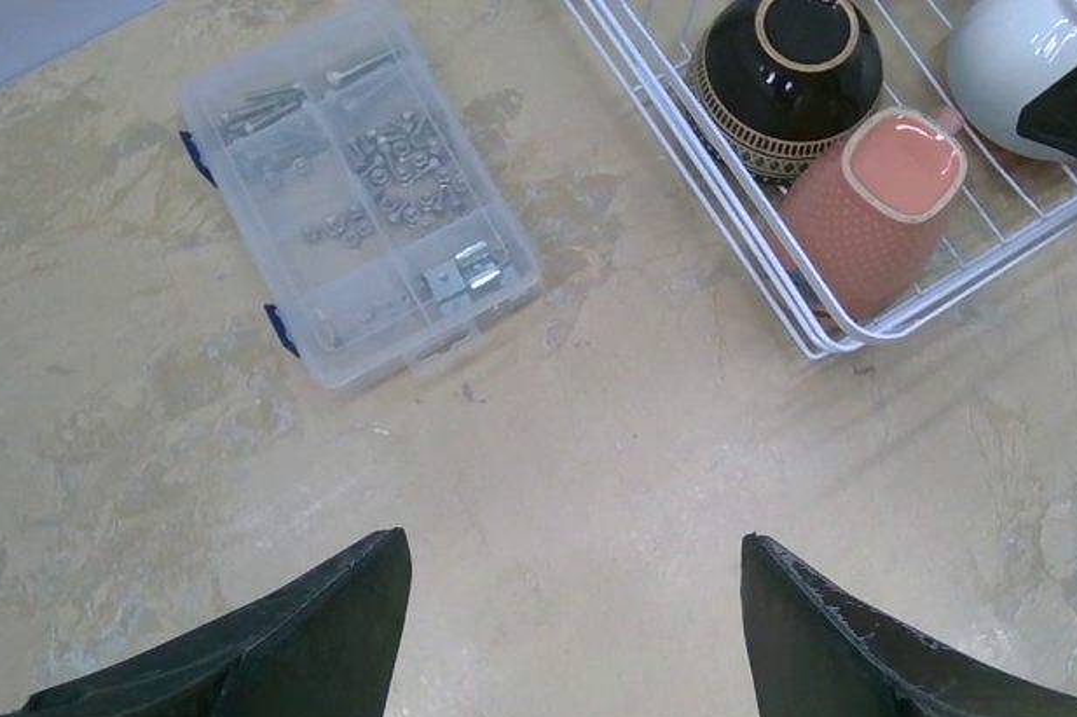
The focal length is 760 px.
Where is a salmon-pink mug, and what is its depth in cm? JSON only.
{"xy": [870, 199], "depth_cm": 32.1}
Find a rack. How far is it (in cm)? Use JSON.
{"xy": [1023, 201], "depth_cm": 45.7}
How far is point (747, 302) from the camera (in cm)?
44.6
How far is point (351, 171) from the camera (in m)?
0.435
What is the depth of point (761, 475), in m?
0.426
